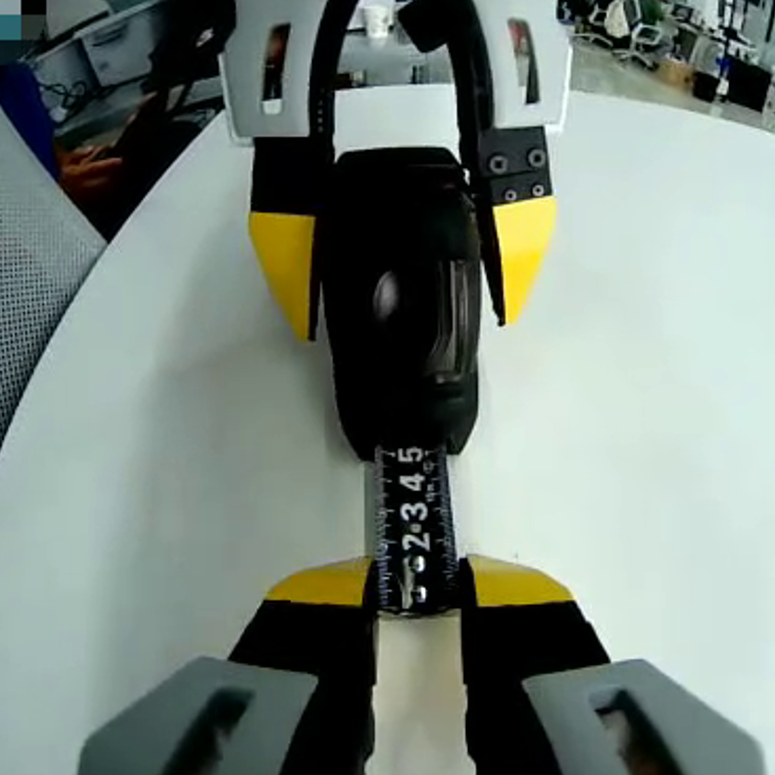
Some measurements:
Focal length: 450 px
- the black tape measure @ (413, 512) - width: 2.2 cm
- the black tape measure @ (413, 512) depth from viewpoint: 12.2 cm
